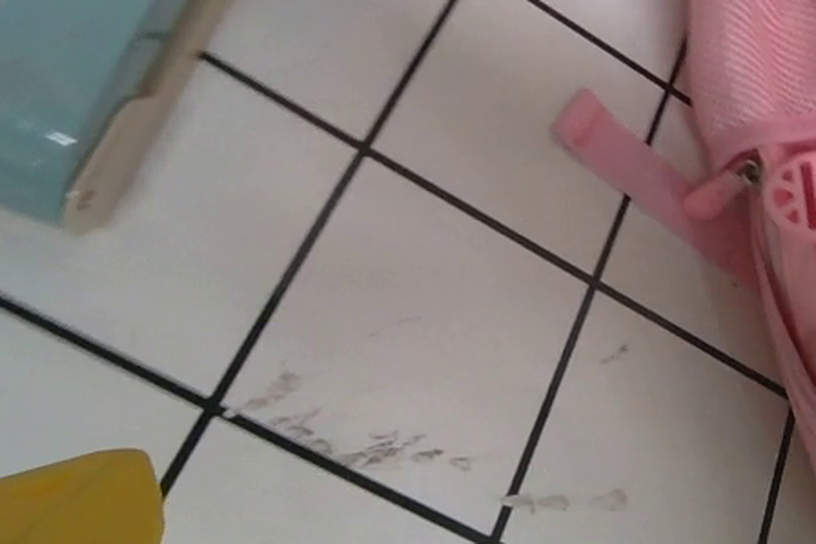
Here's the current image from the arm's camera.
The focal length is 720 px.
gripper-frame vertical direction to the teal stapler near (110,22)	up
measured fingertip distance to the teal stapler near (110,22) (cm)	15.9
